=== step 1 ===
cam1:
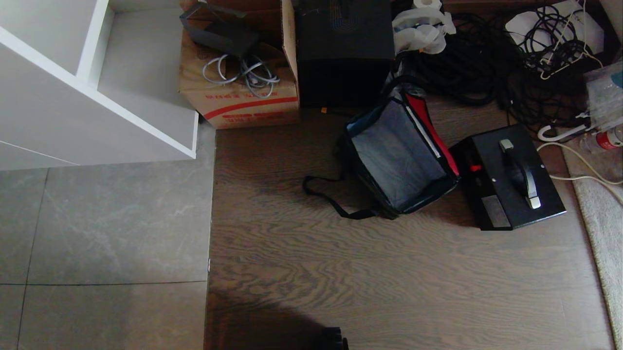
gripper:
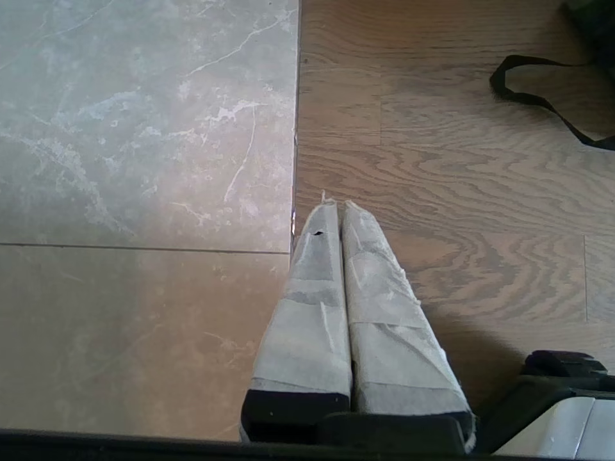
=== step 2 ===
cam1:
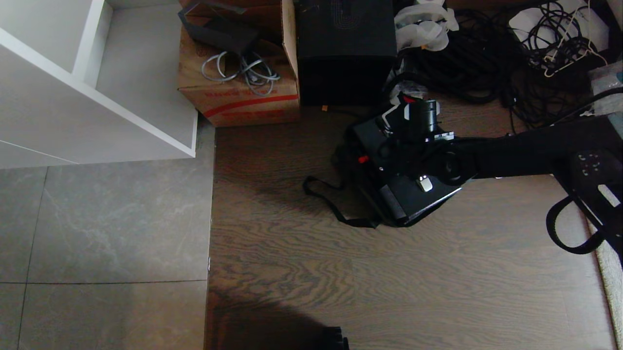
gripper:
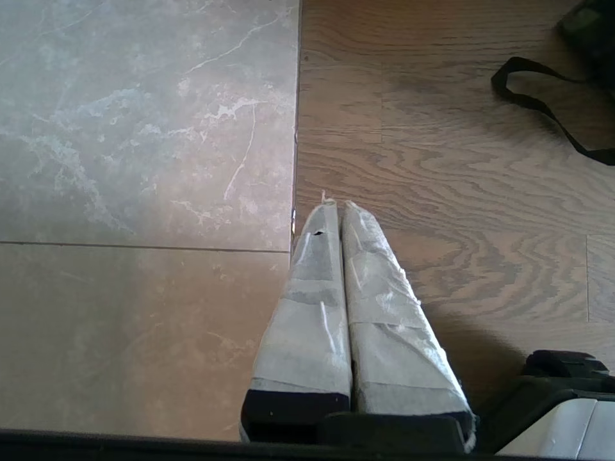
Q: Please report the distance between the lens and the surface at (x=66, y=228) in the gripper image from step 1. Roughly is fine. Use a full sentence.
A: The surface at (x=66, y=228) in the gripper image from step 1 appears at a camera distance of 61 cm.
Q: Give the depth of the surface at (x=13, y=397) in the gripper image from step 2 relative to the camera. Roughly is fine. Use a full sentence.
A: The camera sees the surface at (x=13, y=397) in the gripper image from step 2 at a depth of 58 cm.
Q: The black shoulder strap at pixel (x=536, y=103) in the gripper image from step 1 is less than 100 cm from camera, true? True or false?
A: True
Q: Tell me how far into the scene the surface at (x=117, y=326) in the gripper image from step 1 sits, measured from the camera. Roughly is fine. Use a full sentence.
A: The camera depth at the surface at (x=117, y=326) in the gripper image from step 1 is 59 cm.
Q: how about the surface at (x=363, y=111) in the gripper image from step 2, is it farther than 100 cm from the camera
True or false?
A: False
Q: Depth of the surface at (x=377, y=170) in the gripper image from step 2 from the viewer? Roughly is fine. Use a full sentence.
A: The surface at (x=377, y=170) in the gripper image from step 2 appears at a camera distance of 63 cm.
